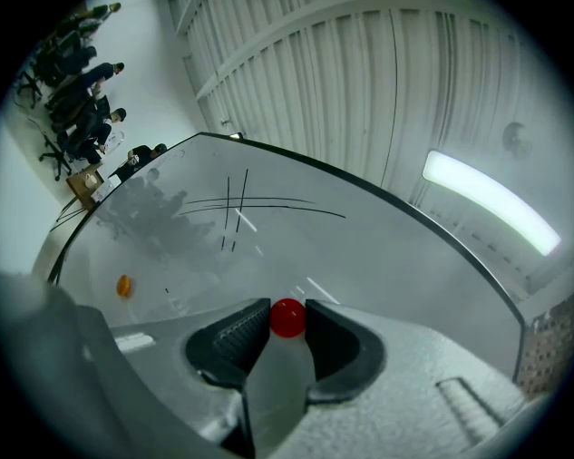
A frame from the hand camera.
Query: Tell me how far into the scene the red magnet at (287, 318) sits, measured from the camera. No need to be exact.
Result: 10 cm.
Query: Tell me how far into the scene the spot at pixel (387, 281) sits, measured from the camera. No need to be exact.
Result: 11 cm.
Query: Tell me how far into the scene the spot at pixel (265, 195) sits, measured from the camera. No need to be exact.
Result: 18 cm.
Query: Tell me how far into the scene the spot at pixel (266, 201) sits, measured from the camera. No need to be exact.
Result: 18 cm.
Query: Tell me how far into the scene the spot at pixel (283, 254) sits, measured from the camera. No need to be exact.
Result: 13 cm.
